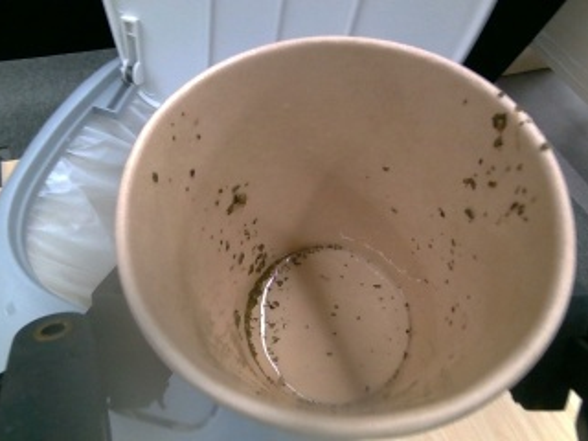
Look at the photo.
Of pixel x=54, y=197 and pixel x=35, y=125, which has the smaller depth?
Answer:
pixel x=54, y=197
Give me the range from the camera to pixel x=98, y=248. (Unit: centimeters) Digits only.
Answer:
22.0
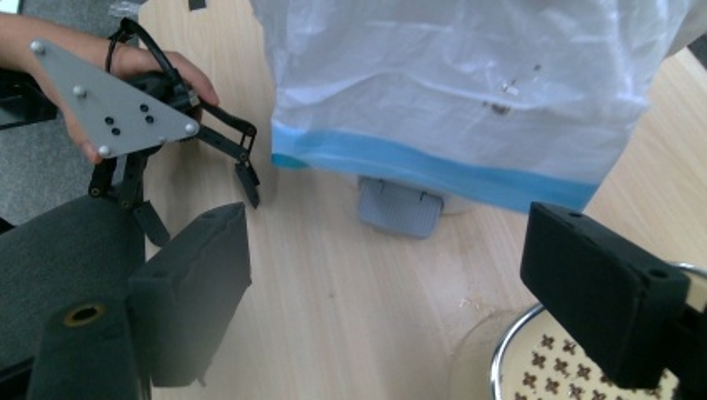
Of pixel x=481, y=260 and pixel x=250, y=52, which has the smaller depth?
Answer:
pixel x=481, y=260
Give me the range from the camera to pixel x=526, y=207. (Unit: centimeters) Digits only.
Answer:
14.6
